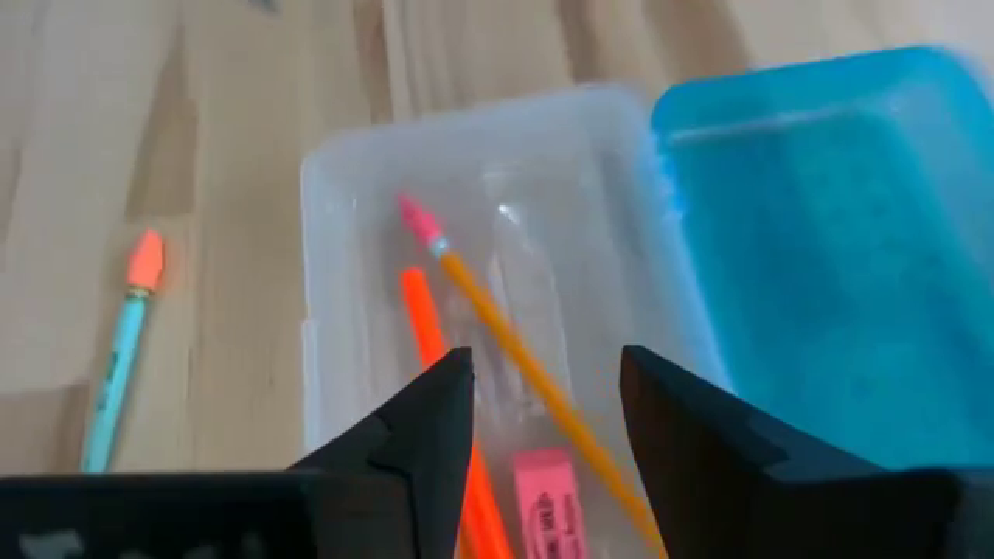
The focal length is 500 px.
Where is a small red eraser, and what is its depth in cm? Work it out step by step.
Pixel: (550, 510)
Opposite edges: (519, 510), (578, 501)
Span in pixels = sqrt((578 - 519)^2 + (510 - 501)^2) = 60 px
Real span: about 2.1 cm
Depth = focal length * real span / span in pixels = 500 * 2.1 / 60 = 17.5 cm
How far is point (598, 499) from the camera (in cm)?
17.8
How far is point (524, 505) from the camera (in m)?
0.172
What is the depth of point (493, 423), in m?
0.189
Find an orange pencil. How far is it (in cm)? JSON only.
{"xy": [482, 522], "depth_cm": 17.0}
